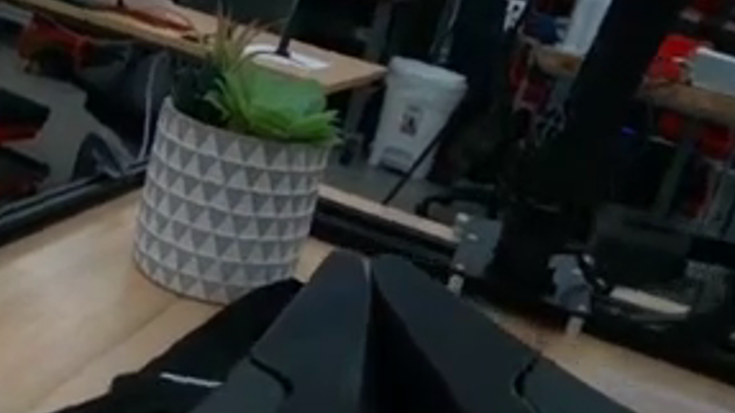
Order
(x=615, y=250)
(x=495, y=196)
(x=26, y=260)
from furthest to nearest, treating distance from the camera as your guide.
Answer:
1. (x=495, y=196)
2. (x=26, y=260)
3. (x=615, y=250)

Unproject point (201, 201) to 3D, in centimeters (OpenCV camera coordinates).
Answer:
(-12.1, -0.4, 59.0)

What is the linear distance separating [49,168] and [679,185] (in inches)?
95.81

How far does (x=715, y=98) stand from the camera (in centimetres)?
243.7

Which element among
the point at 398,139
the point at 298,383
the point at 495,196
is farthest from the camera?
the point at 398,139

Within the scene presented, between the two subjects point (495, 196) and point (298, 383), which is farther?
point (495, 196)

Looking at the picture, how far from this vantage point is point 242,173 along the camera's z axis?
0.585 meters

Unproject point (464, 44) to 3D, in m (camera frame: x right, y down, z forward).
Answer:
(0.522, -0.886, 4.560)

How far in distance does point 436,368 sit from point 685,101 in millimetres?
2596

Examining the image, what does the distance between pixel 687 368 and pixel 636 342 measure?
4.6 cm

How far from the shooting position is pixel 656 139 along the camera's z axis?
131.78 inches

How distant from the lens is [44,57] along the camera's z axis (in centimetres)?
387.2

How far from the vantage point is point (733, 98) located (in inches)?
95.51

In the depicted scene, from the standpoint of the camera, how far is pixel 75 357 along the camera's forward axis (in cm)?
47.8

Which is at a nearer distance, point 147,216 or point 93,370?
point 93,370

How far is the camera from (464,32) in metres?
4.556

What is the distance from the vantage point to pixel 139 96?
9.645 feet

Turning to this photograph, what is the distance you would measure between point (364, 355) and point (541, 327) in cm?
70.1

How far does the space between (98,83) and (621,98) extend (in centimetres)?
271.4

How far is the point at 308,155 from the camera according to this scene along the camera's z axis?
1.991 ft

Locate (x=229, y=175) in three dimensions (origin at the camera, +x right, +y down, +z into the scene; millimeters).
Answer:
(-99, -22, 585)

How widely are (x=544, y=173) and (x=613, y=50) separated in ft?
0.412

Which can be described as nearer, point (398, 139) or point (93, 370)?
point (93, 370)
